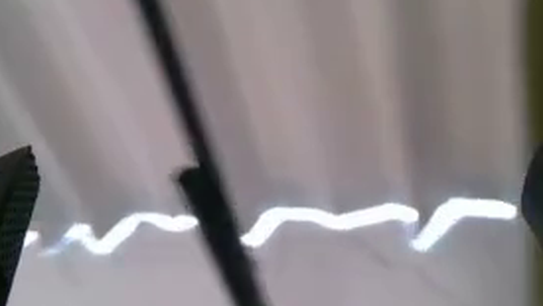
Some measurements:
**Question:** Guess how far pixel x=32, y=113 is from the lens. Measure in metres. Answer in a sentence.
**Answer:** The range from the camera to pixel x=32, y=113 is 1.34 m.

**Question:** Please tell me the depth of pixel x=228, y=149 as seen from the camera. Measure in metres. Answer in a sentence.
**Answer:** Pixel x=228, y=149 lies at roughly 1.37 m from the camera.

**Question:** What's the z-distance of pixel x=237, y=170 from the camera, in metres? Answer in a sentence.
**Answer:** From where the picture was taken, pixel x=237, y=170 is about 1.41 m away.

